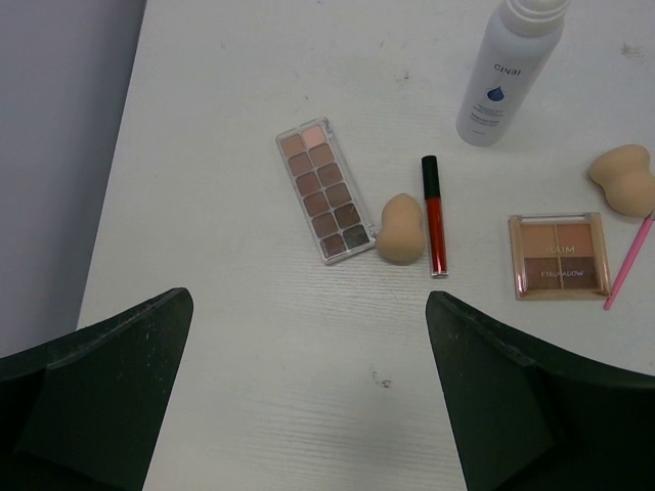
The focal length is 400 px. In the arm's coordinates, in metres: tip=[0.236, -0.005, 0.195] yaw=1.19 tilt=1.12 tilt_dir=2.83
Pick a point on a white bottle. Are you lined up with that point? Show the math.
White bottle: at (524, 28)
Spot straight below the gripper: (349, 325)
Error right in the image ~ 0.109 m
Error up in the image ~ 0.152 m
Image right, in the arm's axes = (cos(yaw), sin(yaw)) = (cos(1.19), sin(1.19)) = (0.372, 0.928)
Image up, in the arm's axes = (-sin(yaw), cos(yaw)) = (-0.928, 0.372)
Move = error right * image right + error up * image up = 0.109 * (0.372, 0.928) + 0.152 * (-0.928, 0.372) = (-0.101, 0.158) m
New position = tip + move = (0.236, -0.005) + (-0.101, 0.158) = (0.135, 0.153) m
Length of the move = sqrt((-0.101)**2 + 0.158**2) = 0.188 m
Lined up (within 0.02 m)? 0.188 >= 0.02, so no
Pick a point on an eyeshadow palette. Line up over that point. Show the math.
Eyeshadow palette: at (342, 227)
Spot straight below the gripper: (349, 325)
Error right in the image ~ -0.005 m
Error up in the image ~ 0.082 m
Image right, in the arm's axes = (cos(yaw), sin(yaw)) = (cos(1.19), sin(1.19)) = (0.372, 0.928)
Image up, in the arm's axes = (-sin(yaw), cos(yaw)) = (-0.928, 0.372)
Move = error right * image right + error up * image up = -0.005 * (0.372, 0.928) + 0.082 * (-0.928, 0.372) = (-0.078, 0.026) m
New position = tip + move = (0.236, -0.005) + (-0.078, 0.026) = (0.158, 0.021) m
Length of the move = sqrt((-0.078)**2 + 0.026**2) = 0.082 m
Lined up before moving (within 0.02 m)? 0.082 >= 0.02, so no
